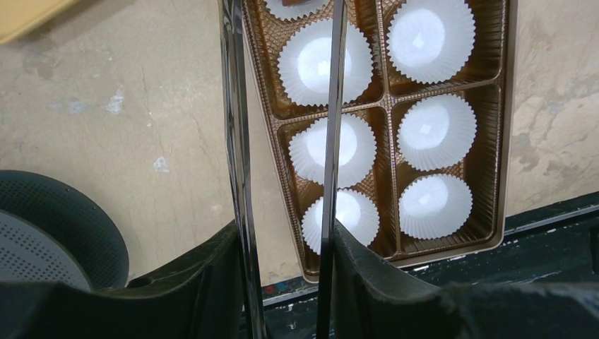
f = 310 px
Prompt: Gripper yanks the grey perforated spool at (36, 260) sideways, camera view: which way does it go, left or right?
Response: right

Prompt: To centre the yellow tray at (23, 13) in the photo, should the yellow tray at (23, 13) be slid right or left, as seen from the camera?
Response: right

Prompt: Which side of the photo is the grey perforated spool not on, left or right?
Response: right

